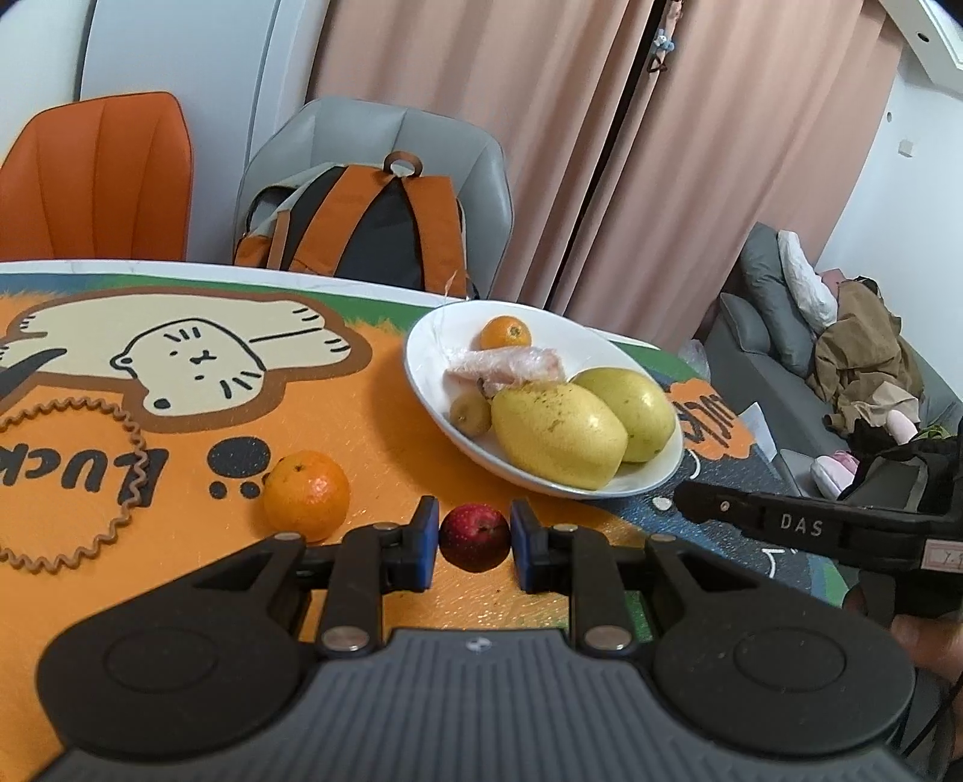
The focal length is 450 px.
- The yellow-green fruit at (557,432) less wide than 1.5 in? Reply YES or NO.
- NO
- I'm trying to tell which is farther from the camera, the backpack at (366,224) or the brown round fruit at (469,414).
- The backpack
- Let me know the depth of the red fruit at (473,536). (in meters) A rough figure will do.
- 0.13 m
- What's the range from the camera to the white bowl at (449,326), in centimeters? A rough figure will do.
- 33 cm
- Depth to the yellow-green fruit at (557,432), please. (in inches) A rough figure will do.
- 9 in
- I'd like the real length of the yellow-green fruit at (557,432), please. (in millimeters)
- 79 mm
